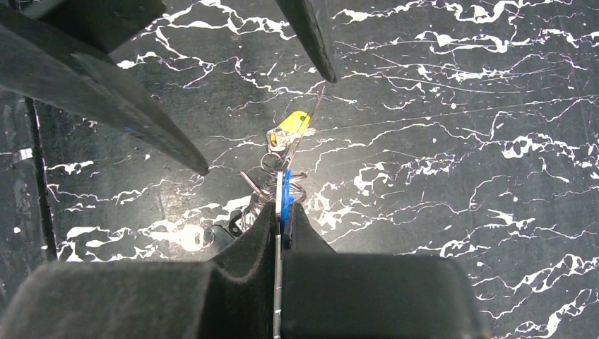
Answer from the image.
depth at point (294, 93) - 13.1 in.
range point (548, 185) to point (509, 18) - 8.3 in.
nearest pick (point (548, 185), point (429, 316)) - Point (429, 316).
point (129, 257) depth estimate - 12.0 in.
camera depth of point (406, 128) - 13.8 in.
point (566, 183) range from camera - 14.8 in.
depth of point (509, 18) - 14.8 in.
